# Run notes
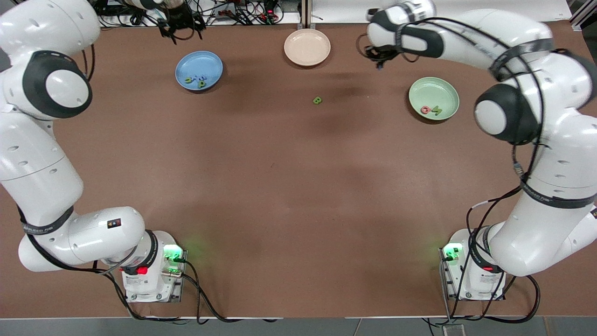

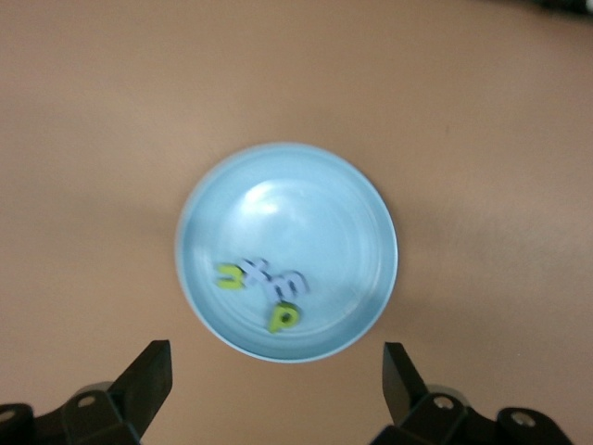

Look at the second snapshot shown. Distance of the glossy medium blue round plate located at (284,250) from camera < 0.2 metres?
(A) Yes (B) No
B
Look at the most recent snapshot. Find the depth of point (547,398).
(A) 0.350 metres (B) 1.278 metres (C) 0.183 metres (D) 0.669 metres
A
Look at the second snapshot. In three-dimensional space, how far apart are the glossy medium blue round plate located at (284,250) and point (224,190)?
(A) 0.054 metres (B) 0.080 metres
B
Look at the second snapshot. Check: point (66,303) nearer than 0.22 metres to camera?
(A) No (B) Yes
A
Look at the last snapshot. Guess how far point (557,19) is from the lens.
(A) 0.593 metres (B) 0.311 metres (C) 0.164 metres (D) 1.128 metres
B
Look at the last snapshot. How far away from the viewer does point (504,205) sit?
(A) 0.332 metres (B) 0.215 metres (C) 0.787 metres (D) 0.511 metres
A
